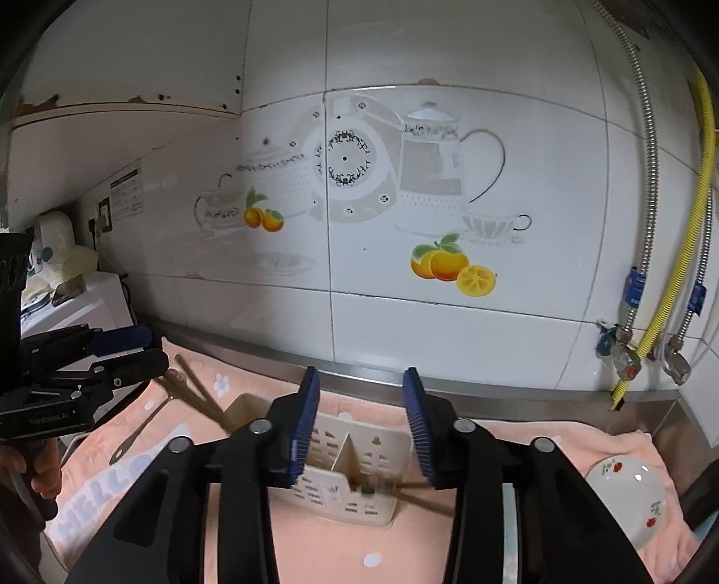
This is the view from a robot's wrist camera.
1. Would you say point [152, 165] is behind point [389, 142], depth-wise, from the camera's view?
Yes.
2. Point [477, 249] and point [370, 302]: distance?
About 14.0 centimeters.
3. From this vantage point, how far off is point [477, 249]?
About 27.4 centimeters.
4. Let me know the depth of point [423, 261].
About 29.8 centimeters.
